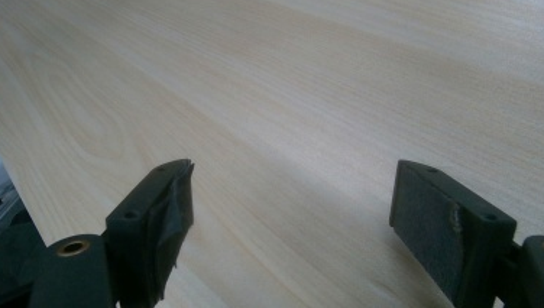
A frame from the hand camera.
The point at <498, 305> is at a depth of 8.0 cm.
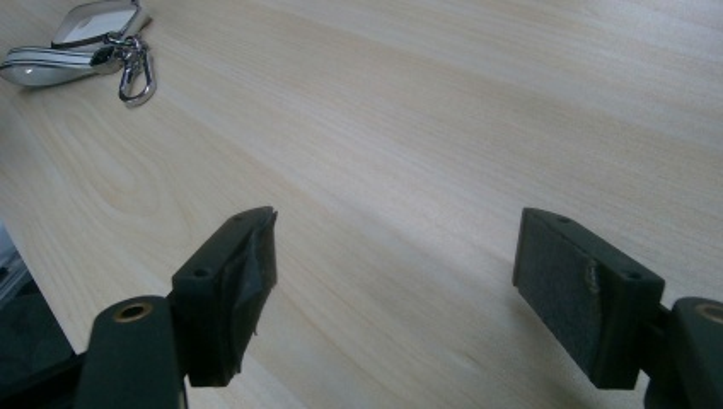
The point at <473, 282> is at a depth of 11.9 cm.
